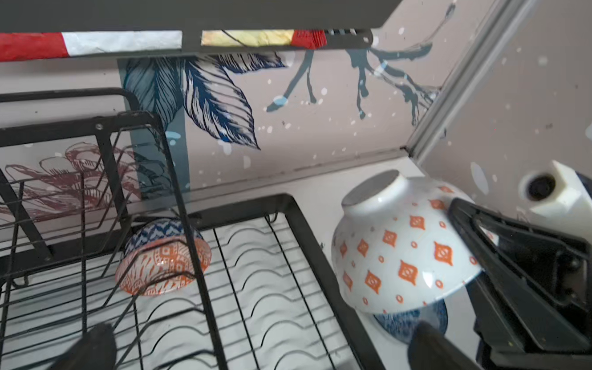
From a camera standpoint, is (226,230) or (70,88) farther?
(226,230)

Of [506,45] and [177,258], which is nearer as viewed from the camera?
[177,258]

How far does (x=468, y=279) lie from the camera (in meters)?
0.188

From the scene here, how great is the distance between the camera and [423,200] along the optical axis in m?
0.205

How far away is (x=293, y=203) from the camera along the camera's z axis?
496mm

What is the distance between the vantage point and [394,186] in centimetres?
21.5

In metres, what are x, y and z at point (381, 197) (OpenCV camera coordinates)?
(0.056, 0.007, 0.213)

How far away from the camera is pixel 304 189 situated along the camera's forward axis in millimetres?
607

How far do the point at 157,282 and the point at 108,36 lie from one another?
0.964ft

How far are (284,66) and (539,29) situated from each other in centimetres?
44.4

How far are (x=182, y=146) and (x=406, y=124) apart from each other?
518mm

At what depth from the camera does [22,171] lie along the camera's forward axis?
384 mm

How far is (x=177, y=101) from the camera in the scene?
17.02 inches

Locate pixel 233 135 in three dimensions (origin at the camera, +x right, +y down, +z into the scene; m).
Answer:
(-0.114, -0.085, 0.528)

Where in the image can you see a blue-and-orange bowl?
(163, 257)

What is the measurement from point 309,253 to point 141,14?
37.3cm

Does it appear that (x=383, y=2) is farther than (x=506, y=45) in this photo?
No

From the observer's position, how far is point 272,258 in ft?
1.552
